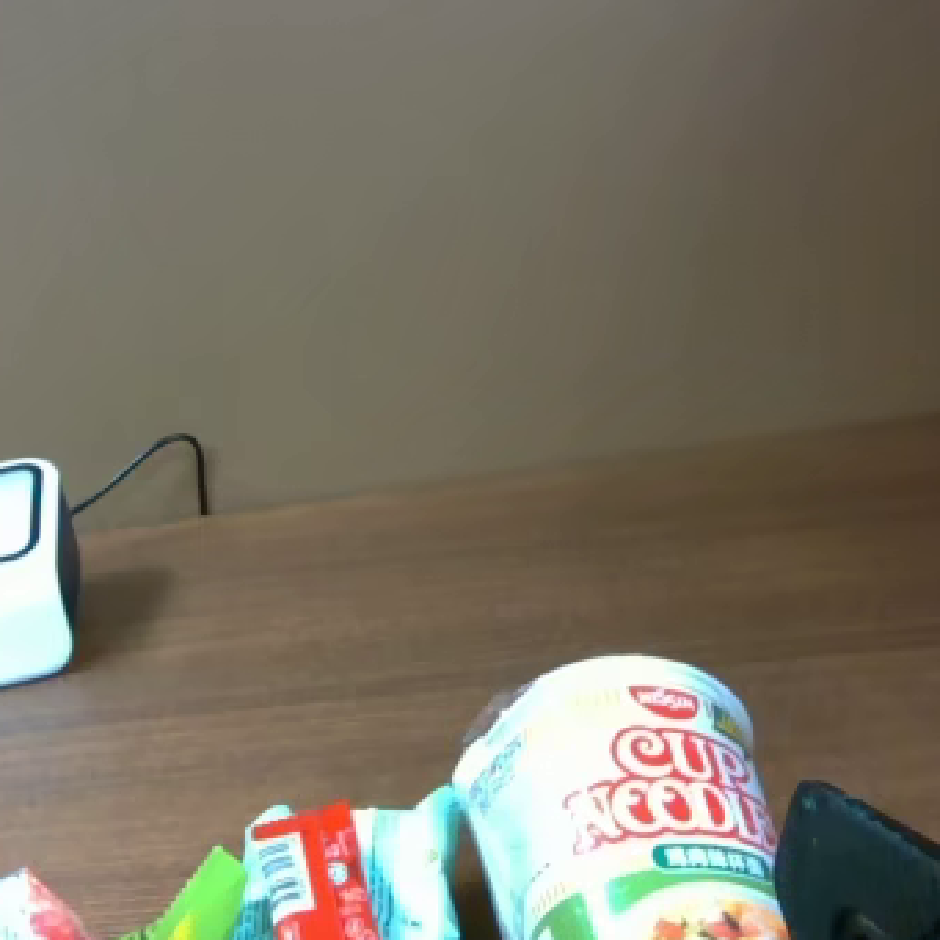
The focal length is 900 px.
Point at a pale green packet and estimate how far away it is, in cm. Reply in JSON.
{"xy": [406, 836], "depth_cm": 29.3}
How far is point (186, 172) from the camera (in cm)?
55.5
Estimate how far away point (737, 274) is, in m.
0.583
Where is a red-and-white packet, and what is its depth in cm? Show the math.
Location: (310, 850)
Edges: (274, 918), (368, 896)
Size in the image = sqrt((368 - 274)**2 + (918 - 896)**2) = 97 px
True size ~ 2.9 cm
Depth = focal length * true size / size in the image = 900 * 2.9 / 97 = 26.9 cm
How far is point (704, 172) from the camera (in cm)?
55.6
